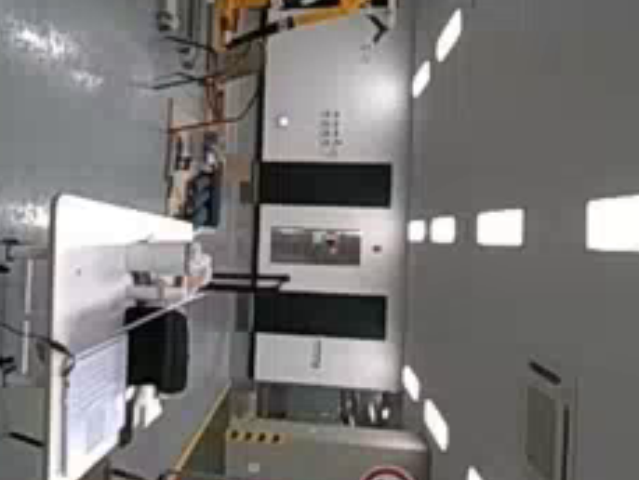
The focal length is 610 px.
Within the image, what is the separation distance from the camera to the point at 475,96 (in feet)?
21.344

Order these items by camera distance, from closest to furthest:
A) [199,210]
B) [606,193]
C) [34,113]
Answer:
[34,113] → [606,193] → [199,210]

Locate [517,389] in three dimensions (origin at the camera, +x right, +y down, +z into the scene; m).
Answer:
(1.458, 1.129, 4.901)

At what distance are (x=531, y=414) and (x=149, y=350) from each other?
12.111 ft

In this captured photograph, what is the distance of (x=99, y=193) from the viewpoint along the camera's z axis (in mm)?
3199

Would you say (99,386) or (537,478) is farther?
(537,478)

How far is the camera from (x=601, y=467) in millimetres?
3509

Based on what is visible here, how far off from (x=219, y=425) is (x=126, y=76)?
221.22 inches

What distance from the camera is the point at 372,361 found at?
10.186 meters

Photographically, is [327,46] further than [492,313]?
Yes

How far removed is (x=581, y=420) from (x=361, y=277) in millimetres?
6376

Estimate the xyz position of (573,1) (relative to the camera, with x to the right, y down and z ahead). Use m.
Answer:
(1.590, -1.535, 4.147)

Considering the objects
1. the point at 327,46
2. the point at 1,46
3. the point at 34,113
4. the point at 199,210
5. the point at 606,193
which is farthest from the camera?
the point at 327,46

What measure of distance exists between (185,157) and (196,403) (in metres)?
3.016

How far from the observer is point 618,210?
11.045ft

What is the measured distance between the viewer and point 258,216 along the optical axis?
1000.3cm

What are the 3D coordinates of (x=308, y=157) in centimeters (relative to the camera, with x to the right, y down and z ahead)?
(-22.8, -134.1, 989.5)

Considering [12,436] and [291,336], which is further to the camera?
[291,336]

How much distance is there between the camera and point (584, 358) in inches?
148.99

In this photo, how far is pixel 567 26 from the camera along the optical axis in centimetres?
423.2

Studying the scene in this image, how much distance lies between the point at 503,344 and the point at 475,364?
0.861 m

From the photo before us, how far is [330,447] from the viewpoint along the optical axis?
803.5 centimetres

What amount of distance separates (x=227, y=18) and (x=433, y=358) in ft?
15.975
